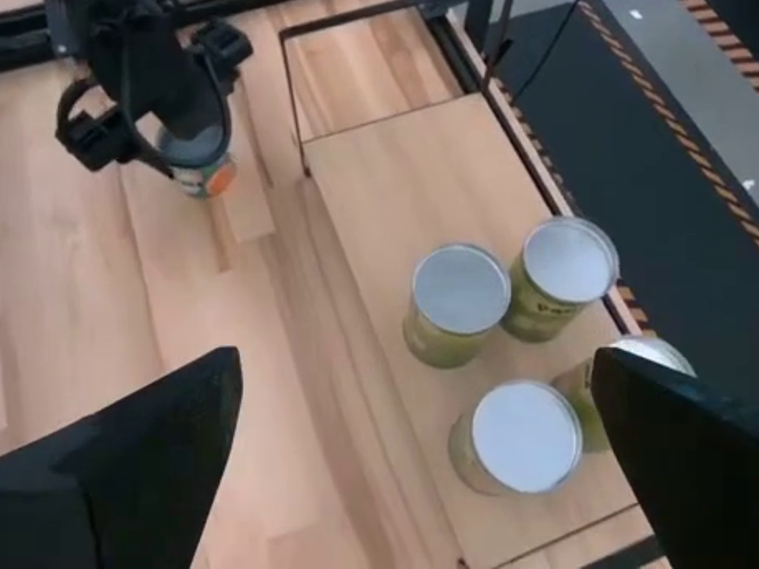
Quick check: width of the can near (564,270)? [mm] Just the number.
56
Determine the length of the can near (564,270). [mm] Just the number.
106
The can near (564,270) — depth? [mm] Just the number.
381
